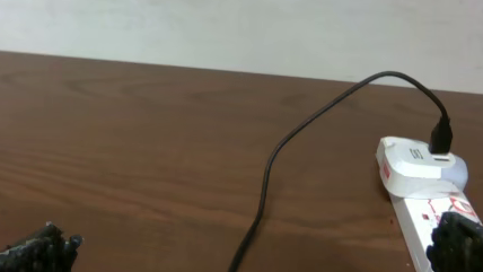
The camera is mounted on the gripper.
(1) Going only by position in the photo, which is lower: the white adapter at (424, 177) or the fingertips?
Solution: the fingertips
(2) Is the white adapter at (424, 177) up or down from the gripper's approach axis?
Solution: down
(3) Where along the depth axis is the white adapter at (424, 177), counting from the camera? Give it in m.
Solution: 0.314
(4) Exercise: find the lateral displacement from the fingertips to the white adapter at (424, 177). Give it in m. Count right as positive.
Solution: 0.158
